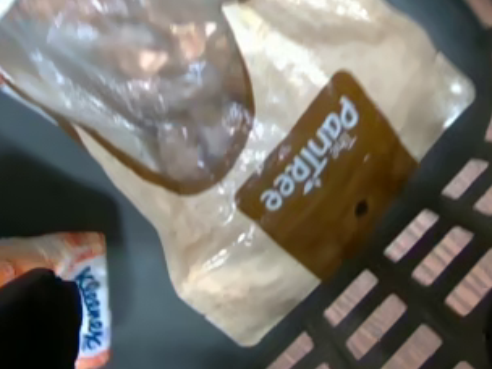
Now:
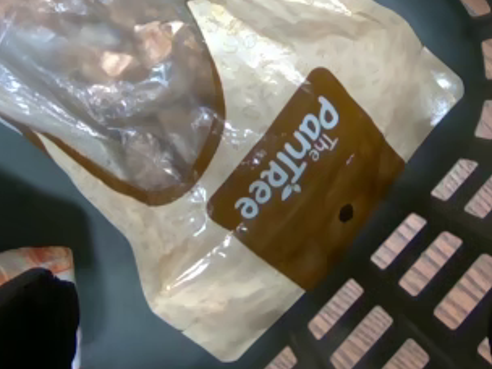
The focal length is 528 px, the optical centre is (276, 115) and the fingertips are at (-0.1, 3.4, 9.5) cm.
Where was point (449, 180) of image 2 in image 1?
[459, 179]
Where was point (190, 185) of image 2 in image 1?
[219, 177]
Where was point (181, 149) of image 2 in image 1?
[211, 143]
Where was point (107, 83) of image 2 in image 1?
[145, 79]
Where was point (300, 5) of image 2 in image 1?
[324, 11]
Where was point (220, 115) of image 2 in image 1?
[250, 112]
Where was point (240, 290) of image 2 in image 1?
[261, 278]
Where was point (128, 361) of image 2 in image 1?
[153, 343]
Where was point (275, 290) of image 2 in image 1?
[294, 279]
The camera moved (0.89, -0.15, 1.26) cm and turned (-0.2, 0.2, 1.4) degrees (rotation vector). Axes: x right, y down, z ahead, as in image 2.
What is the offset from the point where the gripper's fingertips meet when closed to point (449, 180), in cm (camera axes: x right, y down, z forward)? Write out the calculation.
Match in image 1: (459, 179)
Lens distortion: small, but the shift is too small to rely on once the turn is undone
Estimated depth ≈ 21.4 cm
Right of the camera = (x - centre x) × depth / focal length = (449 - 276) × 21.4 / 528 = 7.0 cm
Down from the camera = (y - centre y) × depth / focal length = (180 - 115) × 21.4 / 528 = 2.6 cm
Offset = (right, down, depth) - fingertips = (7.0, 2.6, 21.4) - (-0.1, 3.4, 9.5) = (7.1, -0.8, 11.9) cm
Between the fingers? no
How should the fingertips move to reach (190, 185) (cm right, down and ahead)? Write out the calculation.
Match in image 1: (219, 177)
Lens distortion: small
Without the rotation = (219, 177) rotated by (0.2, -0.2, -1.4) degrees = (219, 177)
Disparity in x = 219 - 190 = 29 px
Pixels from centre = 219 - 276 = -57 px
Depth = (focal length × move right - pixels from centre × move ahead) / disparity = (528 × 0.89 - (-57) × 1.26) / 29 = (469.92 - (-71.82)) / 29 = 541.74 / 29 = 18.7 cm
Right of the camera = (x - centre x) × depth / focal length = (190 - 276) × 18.7 / 528 = -3.0 cm
Down from the camera = (y - centre y) × depth / focal length = (185 - 115) × 18.7 / 528 = 2.5 cm
Offset = (right, down, depth) - fingertips = (-3.0, 2.5, 18.7) - (-0.1, 3.4, 9.5) = (-2.9, -0.9, 9.2) cm
Between the fingers? no
